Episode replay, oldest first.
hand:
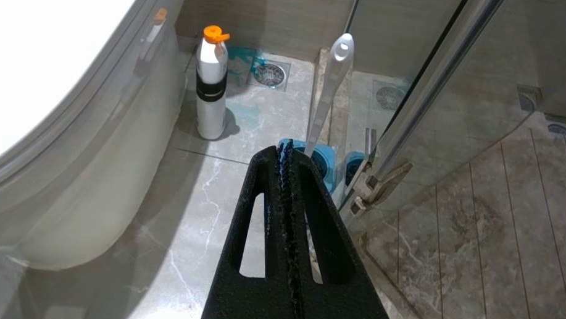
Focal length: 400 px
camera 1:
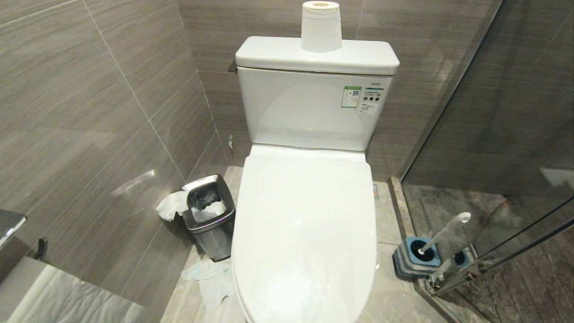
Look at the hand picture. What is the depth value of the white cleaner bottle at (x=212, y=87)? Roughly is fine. Approximately 70 cm.
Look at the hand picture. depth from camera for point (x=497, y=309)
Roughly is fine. Approximately 70 cm.
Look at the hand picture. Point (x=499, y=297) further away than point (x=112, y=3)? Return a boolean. True
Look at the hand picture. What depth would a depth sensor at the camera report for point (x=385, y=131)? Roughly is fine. Approximately 42 cm.
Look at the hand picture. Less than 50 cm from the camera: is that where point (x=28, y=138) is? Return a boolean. True
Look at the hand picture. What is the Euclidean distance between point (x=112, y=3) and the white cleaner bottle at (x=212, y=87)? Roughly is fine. Approximately 30 cm.
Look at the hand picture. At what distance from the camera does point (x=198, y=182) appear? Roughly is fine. Approximately 77 cm.
